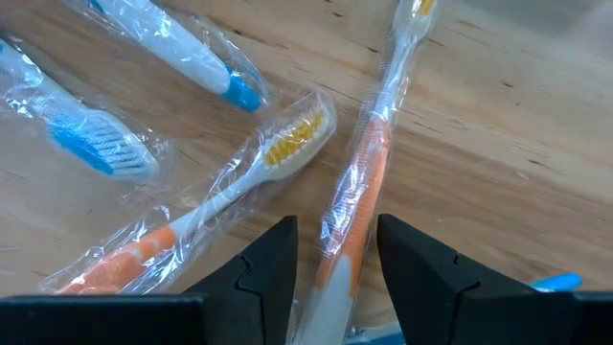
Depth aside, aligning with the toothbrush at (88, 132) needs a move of 0.081 meters left and 0.033 meters up.
